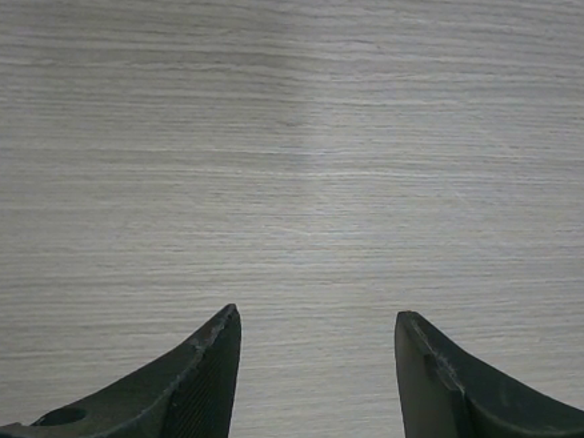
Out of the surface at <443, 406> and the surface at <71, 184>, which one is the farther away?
the surface at <71, 184>

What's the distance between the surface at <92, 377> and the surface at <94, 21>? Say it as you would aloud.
eighteen centimetres

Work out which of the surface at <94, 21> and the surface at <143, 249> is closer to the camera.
the surface at <94, 21>

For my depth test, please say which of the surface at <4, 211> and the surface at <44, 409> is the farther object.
the surface at <44, 409>

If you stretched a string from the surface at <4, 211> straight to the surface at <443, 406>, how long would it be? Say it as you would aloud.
twenty-four centimetres

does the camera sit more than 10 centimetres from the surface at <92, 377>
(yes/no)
yes

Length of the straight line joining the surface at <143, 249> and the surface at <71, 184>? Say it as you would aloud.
five centimetres

